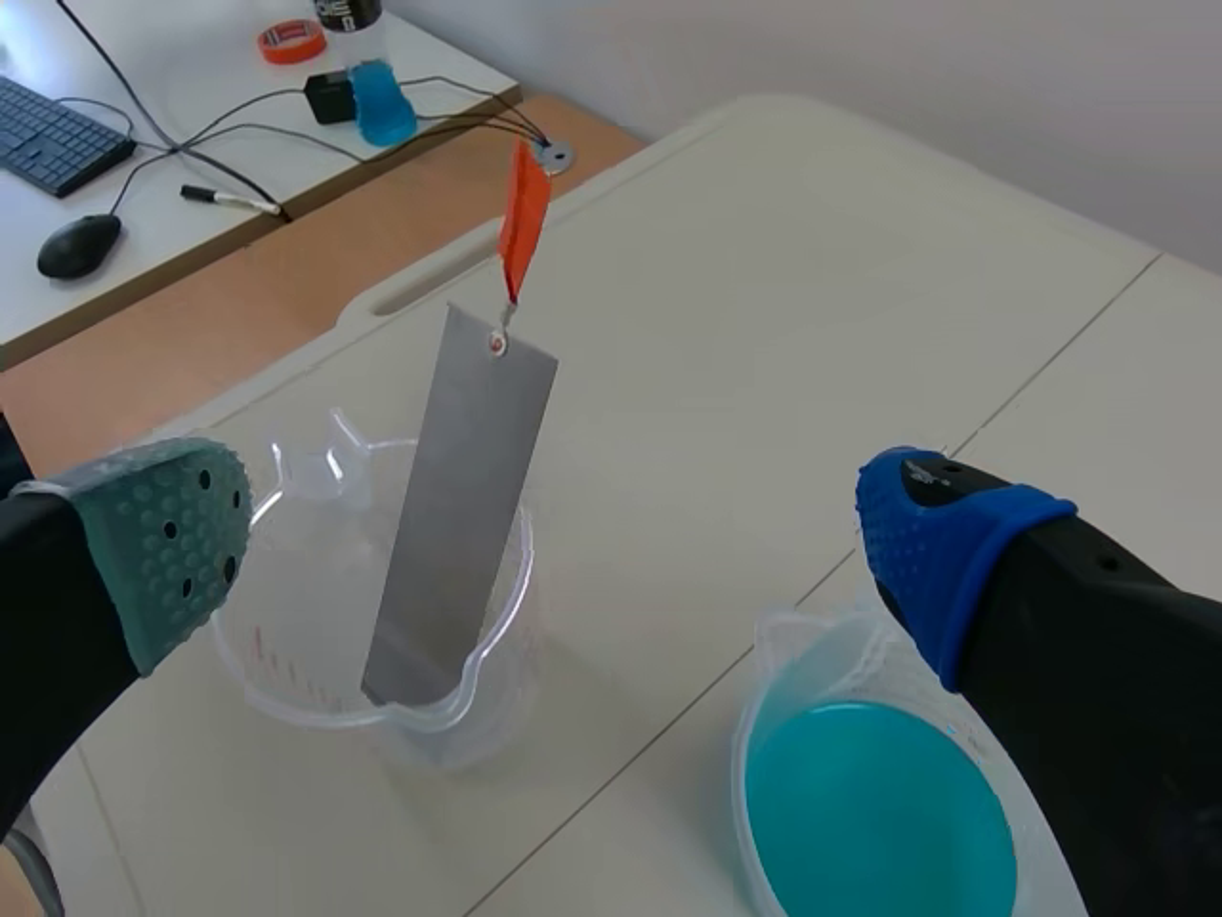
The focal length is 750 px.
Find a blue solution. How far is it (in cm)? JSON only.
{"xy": [875, 820], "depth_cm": 23.0}
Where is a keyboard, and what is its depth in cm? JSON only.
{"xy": [52, 144], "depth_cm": 92.2}
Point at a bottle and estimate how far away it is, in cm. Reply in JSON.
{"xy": [375, 86], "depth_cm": 85.5}
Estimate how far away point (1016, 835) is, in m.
0.211
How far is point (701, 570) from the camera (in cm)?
30.0
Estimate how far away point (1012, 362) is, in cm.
34.8
